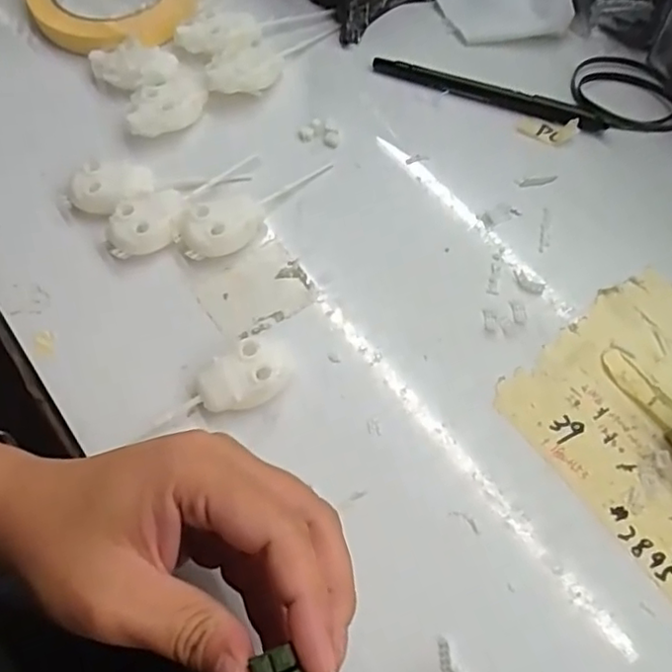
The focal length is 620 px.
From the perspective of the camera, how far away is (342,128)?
14.57 inches

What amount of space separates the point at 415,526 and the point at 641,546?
9.8 cm

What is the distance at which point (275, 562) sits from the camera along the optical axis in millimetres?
181

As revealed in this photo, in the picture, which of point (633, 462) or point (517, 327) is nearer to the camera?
point (633, 462)

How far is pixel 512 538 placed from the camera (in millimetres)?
272

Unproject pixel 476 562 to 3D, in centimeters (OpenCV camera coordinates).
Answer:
(6.1, 9.8, 26.8)

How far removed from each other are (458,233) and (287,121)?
124mm

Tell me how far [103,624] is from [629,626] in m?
0.205

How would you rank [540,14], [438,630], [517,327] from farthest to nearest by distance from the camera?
[540,14], [517,327], [438,630]

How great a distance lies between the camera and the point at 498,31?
40.5 centimetres

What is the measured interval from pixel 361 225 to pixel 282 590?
21.5cm

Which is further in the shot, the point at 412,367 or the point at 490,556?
the point at 412,367

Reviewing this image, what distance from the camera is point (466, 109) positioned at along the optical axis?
14.92 inches

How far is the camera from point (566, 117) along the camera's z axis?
14.47 inches

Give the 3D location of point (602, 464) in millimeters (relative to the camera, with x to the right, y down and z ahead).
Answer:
(122, 59, 286)

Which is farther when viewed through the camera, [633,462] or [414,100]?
[414,100]

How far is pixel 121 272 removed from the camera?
32.9 centimetres

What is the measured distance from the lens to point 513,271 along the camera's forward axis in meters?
0.332

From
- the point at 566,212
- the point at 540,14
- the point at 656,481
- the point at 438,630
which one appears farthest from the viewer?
the point at 540,14

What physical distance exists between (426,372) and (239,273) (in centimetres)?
11.1

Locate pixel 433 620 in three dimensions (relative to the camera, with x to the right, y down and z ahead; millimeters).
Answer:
(40, 117, 257)

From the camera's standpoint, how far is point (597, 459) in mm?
287

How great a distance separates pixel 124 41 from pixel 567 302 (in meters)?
0.309
